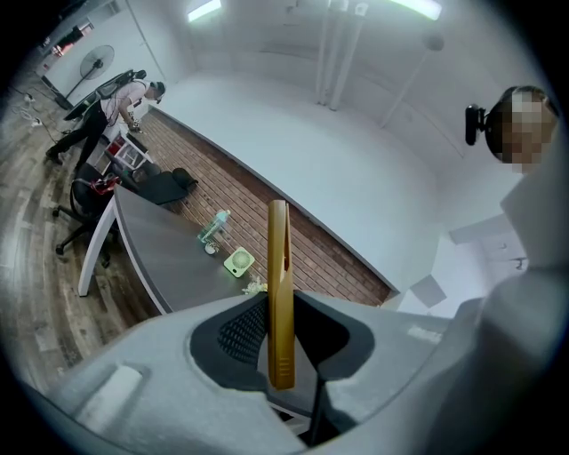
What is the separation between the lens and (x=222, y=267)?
2.445ft

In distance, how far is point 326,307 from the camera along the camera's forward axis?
0.077 metres

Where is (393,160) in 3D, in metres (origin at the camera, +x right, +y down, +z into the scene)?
(1.253, -0.739, 1.167)

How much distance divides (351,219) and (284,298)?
107.4cm

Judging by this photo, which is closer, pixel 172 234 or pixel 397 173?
pixel 172 234

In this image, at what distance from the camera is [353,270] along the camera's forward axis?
103.9 cm

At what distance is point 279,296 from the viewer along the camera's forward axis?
3.87 inches

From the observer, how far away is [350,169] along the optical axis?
1.126m

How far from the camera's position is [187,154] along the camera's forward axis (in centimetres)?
136.1

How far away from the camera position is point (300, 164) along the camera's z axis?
113.3cm

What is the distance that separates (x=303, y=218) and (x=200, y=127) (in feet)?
5.532

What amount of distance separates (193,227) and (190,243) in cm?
30.6

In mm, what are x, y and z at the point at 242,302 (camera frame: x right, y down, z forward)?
(-29, 56, 87)

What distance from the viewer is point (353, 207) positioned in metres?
1.033

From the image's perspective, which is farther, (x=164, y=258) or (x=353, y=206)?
(x=353, y=206)

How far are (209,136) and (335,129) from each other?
1433mm

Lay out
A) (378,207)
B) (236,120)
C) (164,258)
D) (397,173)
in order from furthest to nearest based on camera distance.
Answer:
(236,120) > (397,173) > (378,207) > (164,258)
